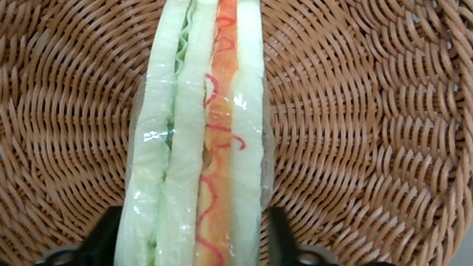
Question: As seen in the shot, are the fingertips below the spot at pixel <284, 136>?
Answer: yes

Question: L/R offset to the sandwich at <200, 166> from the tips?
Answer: 0.3 centimetres to the right

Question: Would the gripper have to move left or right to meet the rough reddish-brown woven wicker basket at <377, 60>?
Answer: right

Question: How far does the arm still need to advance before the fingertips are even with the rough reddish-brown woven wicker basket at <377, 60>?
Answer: 6.2 centimetres

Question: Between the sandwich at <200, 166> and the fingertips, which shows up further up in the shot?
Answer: the sandwich at <200, 166>

